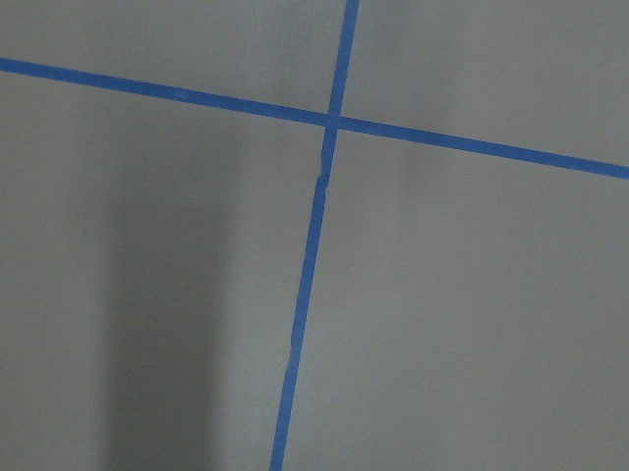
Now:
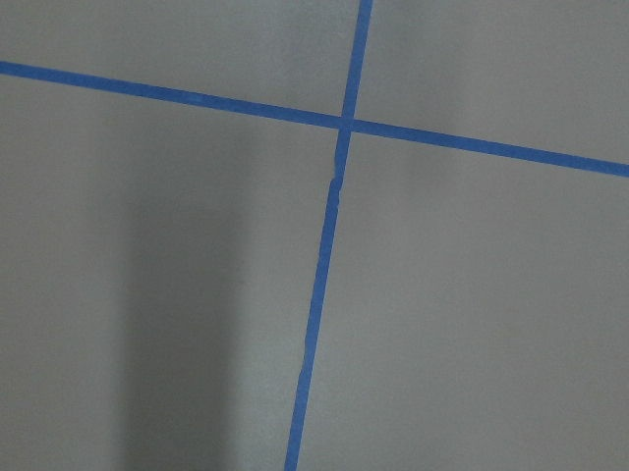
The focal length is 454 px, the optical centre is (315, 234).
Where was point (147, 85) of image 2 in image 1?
[132, 81]
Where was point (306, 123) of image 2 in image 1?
[292, 120]
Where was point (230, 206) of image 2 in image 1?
[216, 203]
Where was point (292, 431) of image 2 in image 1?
[278, 429]
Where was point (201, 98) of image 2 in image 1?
[187, 94]
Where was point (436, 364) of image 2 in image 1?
[422, 362]
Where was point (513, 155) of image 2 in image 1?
[499, 153]
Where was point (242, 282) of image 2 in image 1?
[227, 279]
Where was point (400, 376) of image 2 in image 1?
[386, 373]
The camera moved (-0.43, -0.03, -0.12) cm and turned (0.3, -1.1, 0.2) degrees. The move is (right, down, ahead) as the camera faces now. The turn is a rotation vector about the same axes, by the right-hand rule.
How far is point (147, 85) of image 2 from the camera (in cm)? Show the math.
Match in image 1: (132, 81)
Lens distortion: small
Corrected for the turn = (132, 81) rotated by (-0.3, 1.1, -0.2) degrees = (142, 85)
Shift in x = 142 − 147 = -5 px, too small to triangulate
Depth ≈ 35.5 cm
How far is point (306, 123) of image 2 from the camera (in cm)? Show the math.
Match in image 1: (292, 120)
Lens distortion: small
Corrected for the turn = (292, 120) rotated by (-0.3, 1.1, -0.2) degrees = (300, 123)
Shift in x = 300 − 306 = -6 px, too small to triangulate
Depth ≈ 36.0 cm
